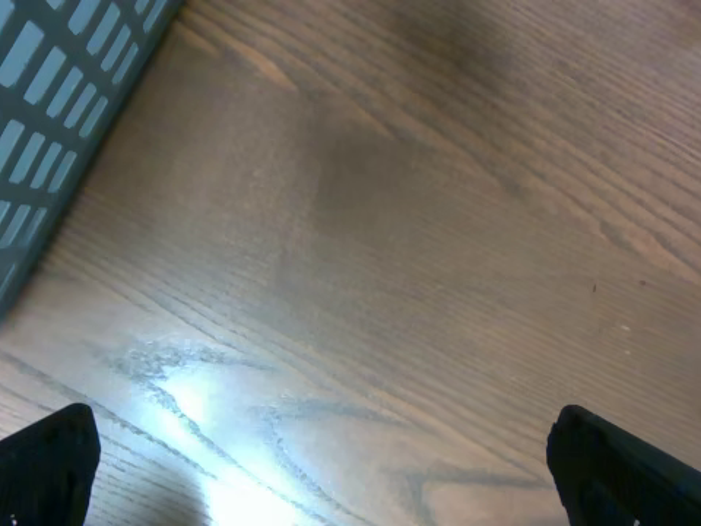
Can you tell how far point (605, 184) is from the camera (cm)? roughly 36.4 cm
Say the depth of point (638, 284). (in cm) roughly 36.6 cm
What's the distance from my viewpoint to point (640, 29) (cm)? roughly 36.8 cm
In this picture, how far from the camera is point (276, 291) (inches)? roughly 13.1 in
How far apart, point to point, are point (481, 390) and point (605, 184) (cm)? roughly 17.9 cm
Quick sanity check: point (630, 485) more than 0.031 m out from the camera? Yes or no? yes
